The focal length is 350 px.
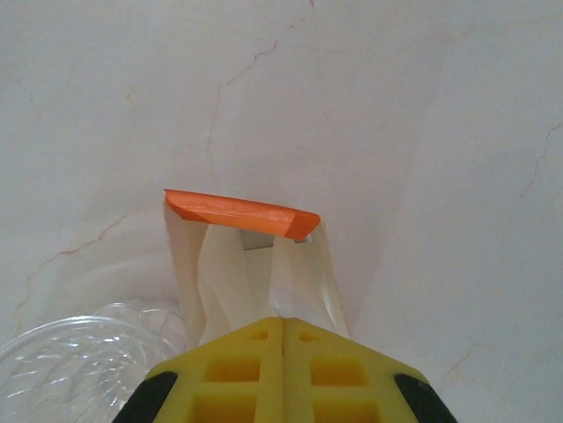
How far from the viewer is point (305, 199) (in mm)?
251

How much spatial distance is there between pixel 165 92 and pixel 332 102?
4.77 inches

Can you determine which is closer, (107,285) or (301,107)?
(107,285)

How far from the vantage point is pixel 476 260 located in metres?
0.27

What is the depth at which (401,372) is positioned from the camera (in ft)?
0.21

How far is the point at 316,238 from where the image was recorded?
249 millimetres

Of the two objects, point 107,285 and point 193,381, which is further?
point 107,285

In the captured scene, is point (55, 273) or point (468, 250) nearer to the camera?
point (55, 273)

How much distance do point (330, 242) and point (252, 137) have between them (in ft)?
0.31

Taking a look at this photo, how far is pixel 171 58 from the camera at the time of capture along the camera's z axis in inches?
9.66

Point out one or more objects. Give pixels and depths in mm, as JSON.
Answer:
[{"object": "coffee filter", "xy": [230, 280], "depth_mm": 224}]

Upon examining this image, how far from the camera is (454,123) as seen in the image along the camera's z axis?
27.5 centimetres

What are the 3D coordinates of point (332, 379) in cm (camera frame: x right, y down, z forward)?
(1.1, 3.5, 7.2)

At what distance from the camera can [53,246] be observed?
22.2 cm

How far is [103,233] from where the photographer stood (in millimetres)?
227

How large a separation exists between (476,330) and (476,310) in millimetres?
14

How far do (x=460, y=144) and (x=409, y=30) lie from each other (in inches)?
3.99

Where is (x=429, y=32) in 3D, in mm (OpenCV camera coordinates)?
(123, -147, 280)
